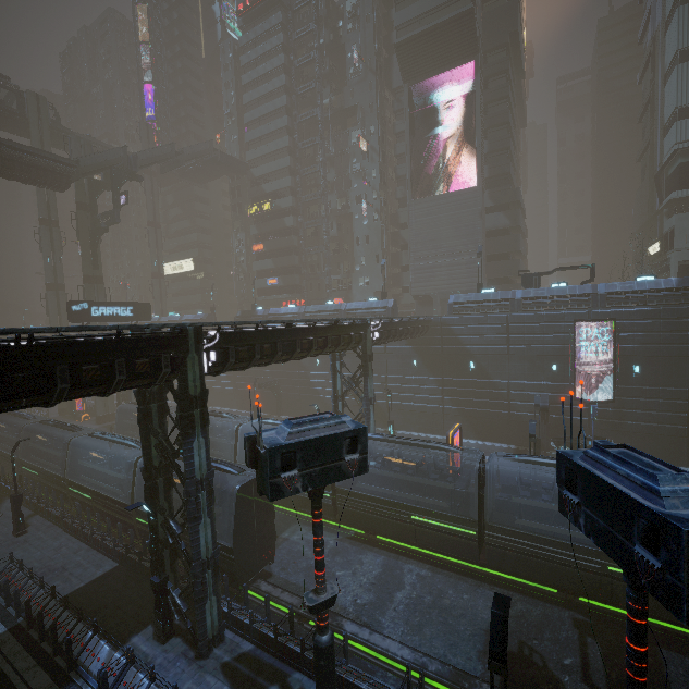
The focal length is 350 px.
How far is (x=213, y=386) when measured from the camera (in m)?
52.1

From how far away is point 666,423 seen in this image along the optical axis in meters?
26.3

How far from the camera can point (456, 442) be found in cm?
2316

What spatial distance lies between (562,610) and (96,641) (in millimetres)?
18820

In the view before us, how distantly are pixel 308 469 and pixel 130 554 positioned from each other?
51.6ft

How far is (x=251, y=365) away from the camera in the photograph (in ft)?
47.4

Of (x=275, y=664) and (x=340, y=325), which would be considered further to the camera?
(x=340, y=325)

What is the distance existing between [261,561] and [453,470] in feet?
35.3

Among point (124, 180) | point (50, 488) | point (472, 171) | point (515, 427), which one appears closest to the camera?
point (50, 488)

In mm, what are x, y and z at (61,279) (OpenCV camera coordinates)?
(-40952, -9450, 50540)

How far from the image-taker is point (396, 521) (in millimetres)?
18806

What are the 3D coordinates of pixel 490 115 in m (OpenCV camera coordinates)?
(18.06, -28.25, 43.07)

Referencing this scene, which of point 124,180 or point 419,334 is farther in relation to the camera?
point 124,180

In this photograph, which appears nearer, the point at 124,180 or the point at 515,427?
the point at 515,427

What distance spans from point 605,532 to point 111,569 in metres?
21.6

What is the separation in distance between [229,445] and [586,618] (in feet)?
78.1

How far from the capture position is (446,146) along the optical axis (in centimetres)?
6118

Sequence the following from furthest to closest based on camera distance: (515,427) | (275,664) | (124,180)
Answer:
1. (124,180)
2. (515,427)
3. (275,664)

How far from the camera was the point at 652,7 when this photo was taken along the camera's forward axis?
4705cm

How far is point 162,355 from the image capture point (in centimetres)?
1075

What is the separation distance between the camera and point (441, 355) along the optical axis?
34.5 metres

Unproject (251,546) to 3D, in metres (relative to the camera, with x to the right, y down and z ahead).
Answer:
(-4.36, 9.57, 16.45)

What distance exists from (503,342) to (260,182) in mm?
46436
